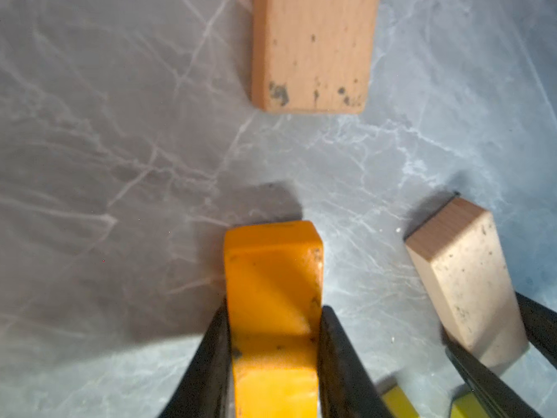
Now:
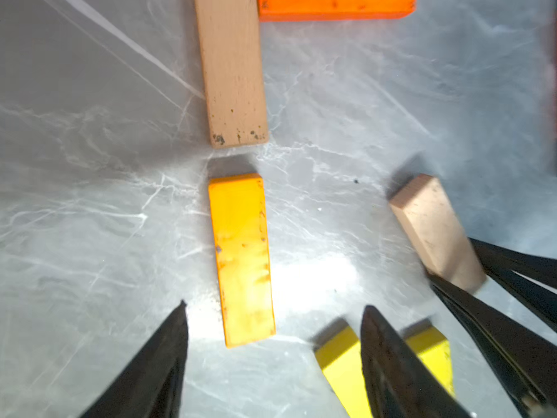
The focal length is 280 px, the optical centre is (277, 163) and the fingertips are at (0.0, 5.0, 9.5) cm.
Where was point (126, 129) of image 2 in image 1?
[85, 43]
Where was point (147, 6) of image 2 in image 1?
out of view
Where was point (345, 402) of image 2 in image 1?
out of view
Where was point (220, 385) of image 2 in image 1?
out of view
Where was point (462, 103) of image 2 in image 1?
out of view
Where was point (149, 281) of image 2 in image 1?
[114, 328]
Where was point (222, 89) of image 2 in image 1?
out of view
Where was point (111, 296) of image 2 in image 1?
[39, 351]
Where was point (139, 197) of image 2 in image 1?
[105, 184]
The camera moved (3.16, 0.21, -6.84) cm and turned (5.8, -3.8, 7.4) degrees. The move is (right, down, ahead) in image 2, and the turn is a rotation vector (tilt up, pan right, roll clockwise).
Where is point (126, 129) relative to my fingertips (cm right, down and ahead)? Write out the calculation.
Match in image 1: (85, 43)
Lens distortion: small
Corrected for the turn = (85, 43) rotated by (-5.8, 3.8, -7.4) degrees = (106, 102)
Disparity in y = 102 - 129 = -27 px
Pixels from centre = 102 - 163 = -61 px
Depth = (focal length * move down - pixels from centre * move ahead) / disparity = (280 * 0.21 - (-61) * (-6.84)) / (-27) = (58.8 - 417.24) / (-27) = -358.44 / (-27) = 13.3 cm
Right of the camera = (x - centre x) * depth / focal length = (126 - 277) * 13.3 / 280 = -7.2 cm
Down from the camera = (y - centre y) * depth / focal length = (129 - 163) * 13.3 / 280 = -1.6 cm
Offset = (right, down, depth) - fingertips = (-7.2, -1.6, 13.3) - (0.0, 5.0, 9.5) = (-7.2, -6.6, 3.8) cm
If I closed now, would that point be between the fingertips? no
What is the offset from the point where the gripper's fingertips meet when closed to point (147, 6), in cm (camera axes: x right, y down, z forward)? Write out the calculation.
Match in image 1: out of view, so can't triangulate
Depth by eye: about 13.5 cm
Right of the camera: about -6.2 cm
Down from the camera: about -7.1 cm
Offset = (right, down, depth) - fingertips = (-6.2, -7.1, 13.5) - (0.0, 5.0, 9.5) = (-6.2, -12.1, 4.0) cm
If I closed now, would that point be between the fingertips? no
